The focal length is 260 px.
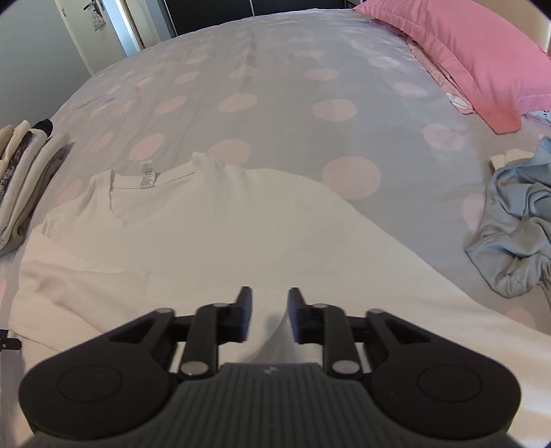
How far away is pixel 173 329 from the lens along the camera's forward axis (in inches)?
3.12

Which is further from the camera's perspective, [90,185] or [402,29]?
[402,29]

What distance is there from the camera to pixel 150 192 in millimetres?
325

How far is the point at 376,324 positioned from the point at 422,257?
0.601ft

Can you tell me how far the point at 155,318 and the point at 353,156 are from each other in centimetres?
29.3

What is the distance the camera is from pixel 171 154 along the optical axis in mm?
366

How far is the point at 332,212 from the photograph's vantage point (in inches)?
10.33

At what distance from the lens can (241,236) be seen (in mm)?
264

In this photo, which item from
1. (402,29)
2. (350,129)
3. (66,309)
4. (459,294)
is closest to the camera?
(459,294)

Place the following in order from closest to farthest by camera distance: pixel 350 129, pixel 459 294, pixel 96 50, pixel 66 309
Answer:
1. pixel 459 294
2. pixel 66 309
3. pixel 350 129
4. pixel 96 50

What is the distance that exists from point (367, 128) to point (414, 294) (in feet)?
0.791

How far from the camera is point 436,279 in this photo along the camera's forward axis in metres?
0.207

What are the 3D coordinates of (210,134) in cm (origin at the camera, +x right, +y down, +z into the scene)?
(-9.6, -15.3, 37.5)

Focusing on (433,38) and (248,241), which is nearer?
(248,241)

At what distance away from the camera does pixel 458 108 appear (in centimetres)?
34.0

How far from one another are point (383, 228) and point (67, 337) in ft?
1.267

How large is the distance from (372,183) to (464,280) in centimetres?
14.9

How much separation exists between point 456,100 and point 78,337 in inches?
27.45

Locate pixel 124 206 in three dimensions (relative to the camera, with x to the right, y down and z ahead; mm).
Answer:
(-207, -37, 320)

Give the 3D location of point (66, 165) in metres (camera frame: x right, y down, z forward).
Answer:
(-0.475, -0.156, 0.443)

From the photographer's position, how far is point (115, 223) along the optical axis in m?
0.304

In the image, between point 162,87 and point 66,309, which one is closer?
point 66,309

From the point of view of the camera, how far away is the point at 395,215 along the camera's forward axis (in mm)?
251
